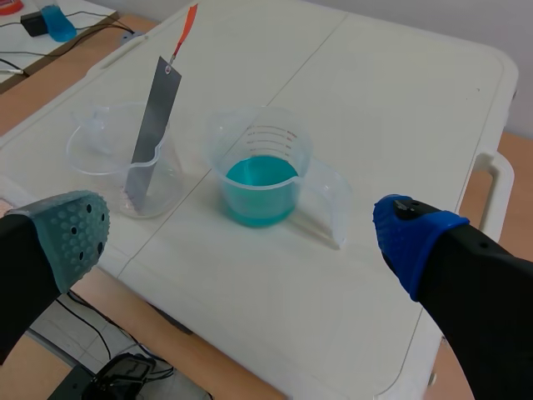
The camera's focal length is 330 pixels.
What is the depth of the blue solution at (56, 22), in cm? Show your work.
Actual span ≈ 5.8 cm
Edge pixels: (48, 29), (65, 17)
Apparent span = √((65 − 48)² + (29 − 17)²) = 21 px
Distance = focal length × actual span / apparent span = 330 × 5.8 / 21 = 91.1 cm
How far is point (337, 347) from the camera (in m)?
0.268
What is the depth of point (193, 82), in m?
0.464
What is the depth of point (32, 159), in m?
0.391
